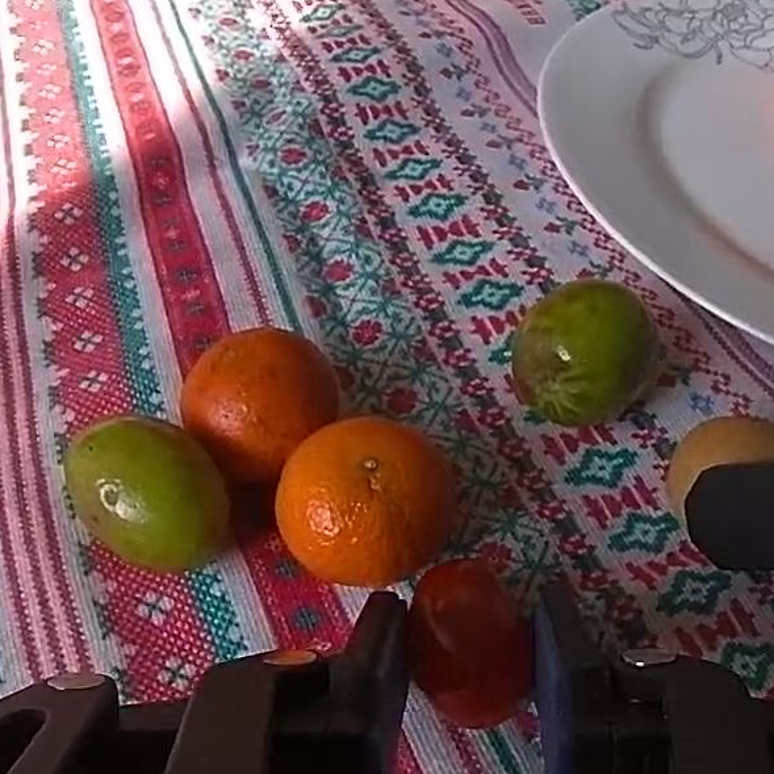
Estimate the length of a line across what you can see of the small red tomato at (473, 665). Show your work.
Physical size ≈ 2.6 cm
Opposite edges: (469, 560), (476, 729)
Size in pixels = √((476 - 469)² + (729 - 560)²) = 169 px
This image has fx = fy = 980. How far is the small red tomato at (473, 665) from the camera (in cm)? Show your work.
Distance = focal length · physical size / size in pixels = 980 · 2.6 / 169 = 15.1 cm
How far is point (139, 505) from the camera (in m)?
0.17
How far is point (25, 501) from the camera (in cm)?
18.6
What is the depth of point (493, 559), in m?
0.19
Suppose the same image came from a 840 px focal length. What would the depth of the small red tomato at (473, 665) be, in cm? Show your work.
Distance = focal length · physical size / size in pixels = 840 · 2.6 / 169 = 12.9 cm
